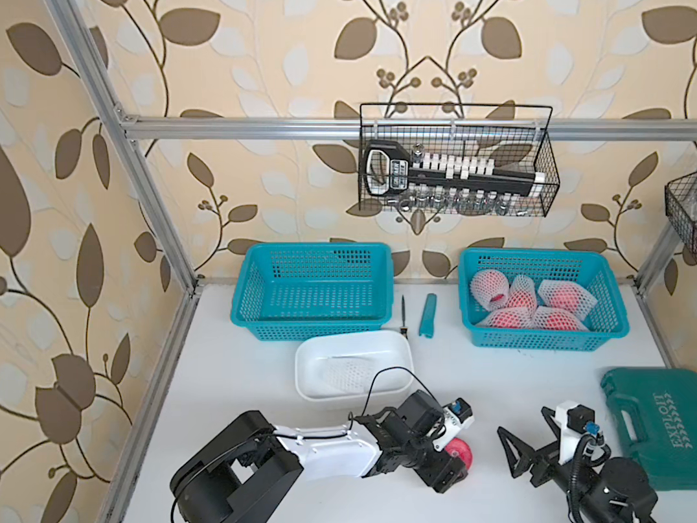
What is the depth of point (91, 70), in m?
0.845
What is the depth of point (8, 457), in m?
0.694
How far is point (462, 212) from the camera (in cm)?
113.4
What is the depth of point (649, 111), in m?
0.918
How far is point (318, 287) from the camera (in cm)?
122.1
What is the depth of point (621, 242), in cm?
117.5
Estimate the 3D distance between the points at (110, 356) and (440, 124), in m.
0.794
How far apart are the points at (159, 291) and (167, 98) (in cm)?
45.2
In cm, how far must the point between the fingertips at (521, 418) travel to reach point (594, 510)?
17.8
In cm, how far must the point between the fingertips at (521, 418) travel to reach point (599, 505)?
18.9
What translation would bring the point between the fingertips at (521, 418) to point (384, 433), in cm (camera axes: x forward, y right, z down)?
-11.1, -23.0, 0.0
